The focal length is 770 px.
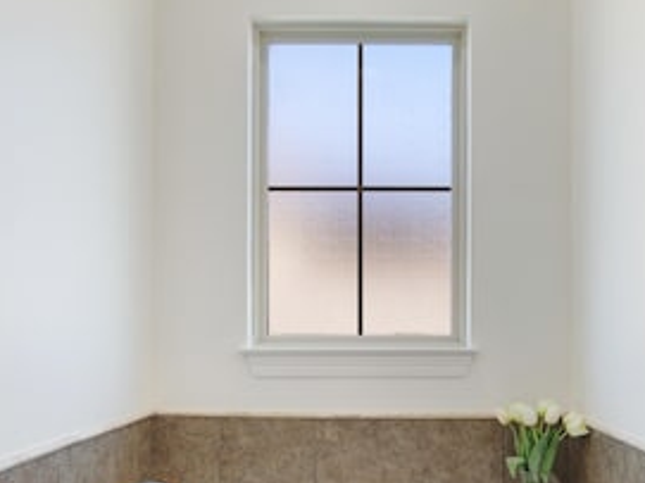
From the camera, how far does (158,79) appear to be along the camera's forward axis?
9.15 feet

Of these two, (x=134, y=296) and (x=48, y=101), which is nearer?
(x=48, y=101)

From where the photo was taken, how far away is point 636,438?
189 cm

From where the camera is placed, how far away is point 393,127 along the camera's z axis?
2.84 metres

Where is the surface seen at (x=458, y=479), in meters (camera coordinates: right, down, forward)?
(0.47, 0.82, 2.54)

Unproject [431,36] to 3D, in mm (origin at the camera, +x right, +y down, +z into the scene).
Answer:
(400, -720, 2829)

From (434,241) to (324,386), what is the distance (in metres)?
0.65

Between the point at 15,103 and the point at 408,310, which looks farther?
the point at 408,310

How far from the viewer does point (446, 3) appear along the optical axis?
9.03 feet

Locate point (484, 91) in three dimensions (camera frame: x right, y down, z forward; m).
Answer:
(0.57, -0.51, 2.70)

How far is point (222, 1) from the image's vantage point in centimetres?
281

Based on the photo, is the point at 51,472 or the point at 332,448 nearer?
the point at 51,472

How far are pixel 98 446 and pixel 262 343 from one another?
0.76 meters

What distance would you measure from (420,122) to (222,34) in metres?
0.75

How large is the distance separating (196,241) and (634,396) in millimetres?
1534

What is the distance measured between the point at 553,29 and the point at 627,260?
1.02m

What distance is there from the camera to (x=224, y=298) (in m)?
2.72

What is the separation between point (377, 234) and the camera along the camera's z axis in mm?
2809

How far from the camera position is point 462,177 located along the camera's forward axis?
2746mm

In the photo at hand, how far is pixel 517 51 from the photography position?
8.89 feet

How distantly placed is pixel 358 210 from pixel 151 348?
2.86 ft
